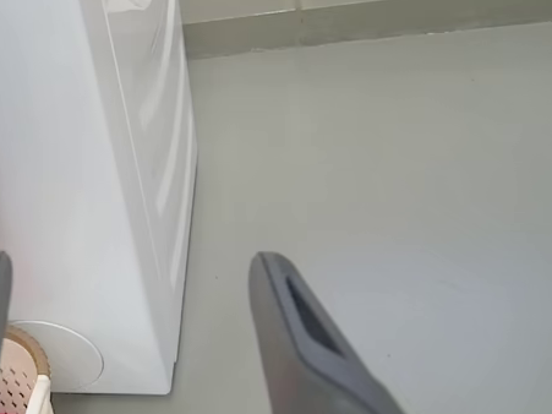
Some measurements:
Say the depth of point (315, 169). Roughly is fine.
~37 inches

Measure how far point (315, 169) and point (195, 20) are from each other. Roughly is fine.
~18 inches

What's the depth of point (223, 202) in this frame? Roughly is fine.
~35 inches

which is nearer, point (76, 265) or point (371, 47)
point (76, 265)

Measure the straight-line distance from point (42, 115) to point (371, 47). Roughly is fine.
~38 inches

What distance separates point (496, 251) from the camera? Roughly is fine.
~31 inches

